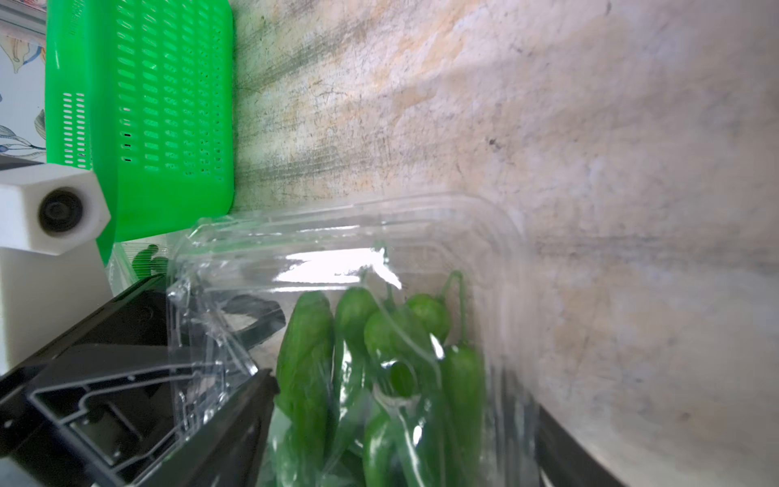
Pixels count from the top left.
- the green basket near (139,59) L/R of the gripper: left
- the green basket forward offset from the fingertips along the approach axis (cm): 14.5
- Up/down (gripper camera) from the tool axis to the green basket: up
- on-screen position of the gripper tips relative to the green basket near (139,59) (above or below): below
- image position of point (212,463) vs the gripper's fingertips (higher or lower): lower
